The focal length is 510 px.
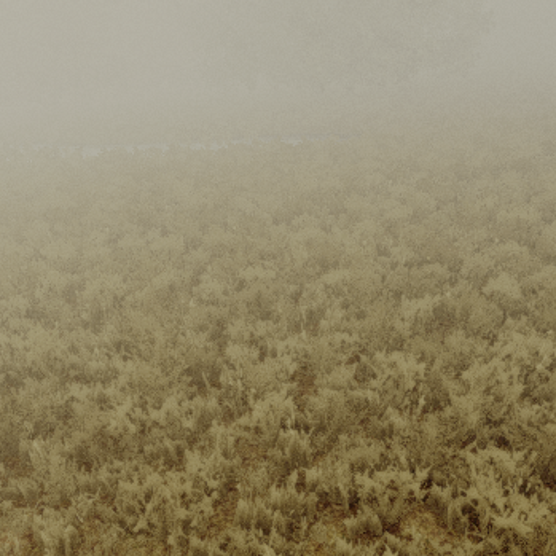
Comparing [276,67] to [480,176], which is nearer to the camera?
[480,176]

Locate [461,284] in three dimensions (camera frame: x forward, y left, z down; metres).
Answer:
(7.87, -2.74, 0.15)

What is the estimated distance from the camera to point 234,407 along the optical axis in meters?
5.42

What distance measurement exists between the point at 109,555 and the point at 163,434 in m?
1.30

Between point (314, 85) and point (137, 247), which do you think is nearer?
point (137, 247)

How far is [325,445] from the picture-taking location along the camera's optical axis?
16.5 ft

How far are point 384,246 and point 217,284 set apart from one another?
3537 mm

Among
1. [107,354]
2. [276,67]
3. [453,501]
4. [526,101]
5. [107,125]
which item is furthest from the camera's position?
[276,67]

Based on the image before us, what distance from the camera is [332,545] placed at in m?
3.89

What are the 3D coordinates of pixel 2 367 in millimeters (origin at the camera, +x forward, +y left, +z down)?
(6241, 3522, 1159)

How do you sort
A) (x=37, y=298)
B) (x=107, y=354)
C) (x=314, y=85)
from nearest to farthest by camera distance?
(x=107, y=354) → (x=37, y=298) → (x=314, y=85)

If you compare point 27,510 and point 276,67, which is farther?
point 276,67

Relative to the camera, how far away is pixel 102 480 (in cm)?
435

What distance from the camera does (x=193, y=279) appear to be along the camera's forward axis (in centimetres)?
933

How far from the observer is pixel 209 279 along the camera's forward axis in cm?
862

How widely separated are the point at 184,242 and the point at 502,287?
19.8 feet

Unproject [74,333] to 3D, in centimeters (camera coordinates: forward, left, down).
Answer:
(662, 272, 77)
